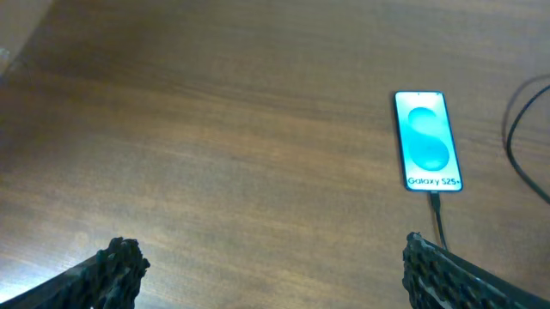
how wide the phone at (426, 141) is?
A: 14.5 cm
B: 7.7 cm
B
